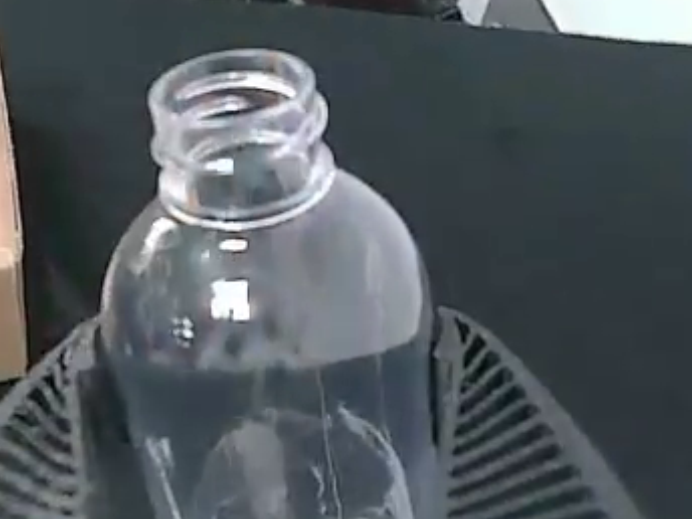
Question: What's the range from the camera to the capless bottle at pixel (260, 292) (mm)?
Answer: Its depth is about 110 mm.

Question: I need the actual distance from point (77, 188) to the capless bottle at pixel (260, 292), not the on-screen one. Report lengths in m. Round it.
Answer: Straight line: 0.26 m.

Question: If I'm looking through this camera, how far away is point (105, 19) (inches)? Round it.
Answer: 17 in.

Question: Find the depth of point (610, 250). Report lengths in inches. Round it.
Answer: 14 in or so.

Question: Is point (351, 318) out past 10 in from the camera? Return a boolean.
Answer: False

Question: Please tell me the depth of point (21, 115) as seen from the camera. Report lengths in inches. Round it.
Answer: Approximately 15 in.

